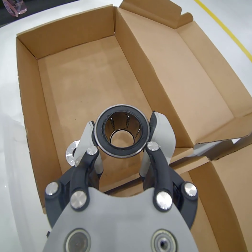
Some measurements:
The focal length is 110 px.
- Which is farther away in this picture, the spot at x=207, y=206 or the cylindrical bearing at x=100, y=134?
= spot at x=207, y=206
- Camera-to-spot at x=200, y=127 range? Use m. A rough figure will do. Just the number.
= 0.16
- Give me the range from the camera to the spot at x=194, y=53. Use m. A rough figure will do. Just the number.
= 0.29
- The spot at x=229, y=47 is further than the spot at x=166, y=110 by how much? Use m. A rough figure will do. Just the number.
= 0.90
